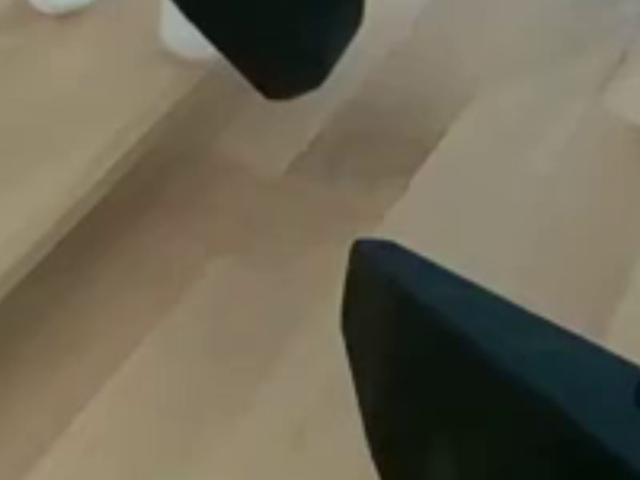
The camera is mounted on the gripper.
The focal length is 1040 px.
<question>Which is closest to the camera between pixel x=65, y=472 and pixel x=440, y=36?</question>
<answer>pixel x=65, y=472</answer>
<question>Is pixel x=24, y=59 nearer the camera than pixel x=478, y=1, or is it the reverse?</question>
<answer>pixel x=24, y=59</answer>
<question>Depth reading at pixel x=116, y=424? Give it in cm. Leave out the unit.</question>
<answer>38.1</answer>
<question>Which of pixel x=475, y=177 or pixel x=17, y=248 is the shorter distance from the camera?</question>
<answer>pixel x=17, y=248</answer>
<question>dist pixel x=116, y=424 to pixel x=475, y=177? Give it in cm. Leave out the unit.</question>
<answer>19.7</answer>
